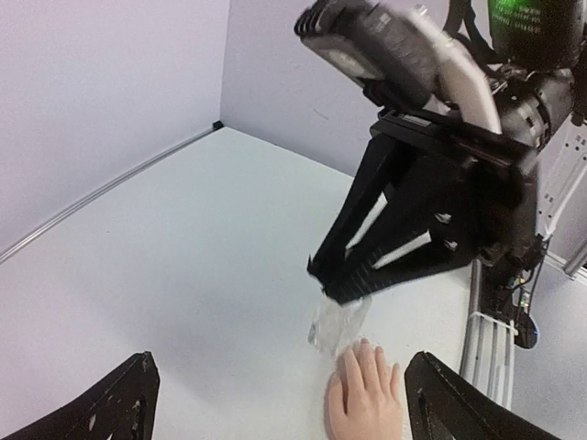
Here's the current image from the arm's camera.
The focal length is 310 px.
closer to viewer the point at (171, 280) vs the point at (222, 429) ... point at (222, 429)
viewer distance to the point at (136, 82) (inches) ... 22.1
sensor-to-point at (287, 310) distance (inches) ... 16.8
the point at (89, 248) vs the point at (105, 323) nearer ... point at (105, 323)
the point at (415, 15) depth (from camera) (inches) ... 3.3
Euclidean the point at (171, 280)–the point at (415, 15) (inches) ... 17.3
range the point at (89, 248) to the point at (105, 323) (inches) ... 5.9
